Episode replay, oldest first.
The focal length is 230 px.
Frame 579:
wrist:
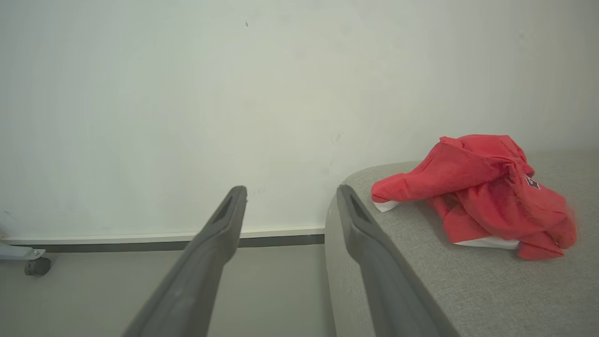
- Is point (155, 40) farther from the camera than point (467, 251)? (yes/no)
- Yes
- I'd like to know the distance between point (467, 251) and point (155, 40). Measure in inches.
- 24.8 in
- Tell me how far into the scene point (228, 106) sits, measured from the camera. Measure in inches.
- 20.1 in
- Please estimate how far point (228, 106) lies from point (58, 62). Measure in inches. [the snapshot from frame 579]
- 14.9 in
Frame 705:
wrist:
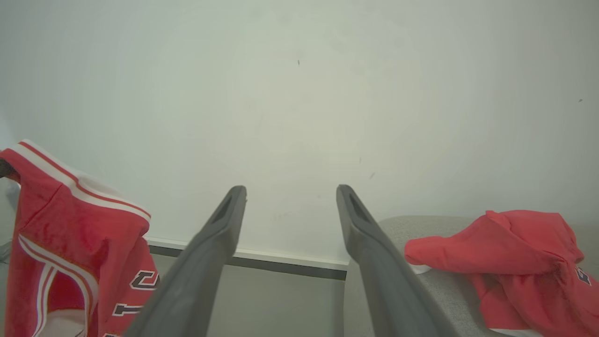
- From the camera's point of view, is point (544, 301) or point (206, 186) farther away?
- Point (206, 186)
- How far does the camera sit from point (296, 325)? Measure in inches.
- 22.5 in
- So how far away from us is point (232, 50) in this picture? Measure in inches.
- 18.4 in
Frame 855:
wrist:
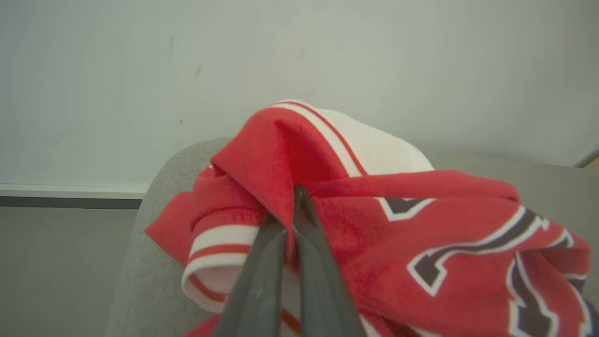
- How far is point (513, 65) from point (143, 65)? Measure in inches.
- 23.5 in
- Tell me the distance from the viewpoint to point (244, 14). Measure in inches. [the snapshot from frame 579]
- 16.8 in
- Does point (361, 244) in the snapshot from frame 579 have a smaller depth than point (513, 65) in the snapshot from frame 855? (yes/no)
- Yes
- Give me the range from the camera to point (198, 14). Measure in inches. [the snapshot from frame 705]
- 17.6 in
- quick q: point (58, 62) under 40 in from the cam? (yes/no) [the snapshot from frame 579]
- Yes
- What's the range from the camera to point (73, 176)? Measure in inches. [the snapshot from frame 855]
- 17.2 in
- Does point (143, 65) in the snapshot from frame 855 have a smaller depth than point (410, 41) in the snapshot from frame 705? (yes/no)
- Yes
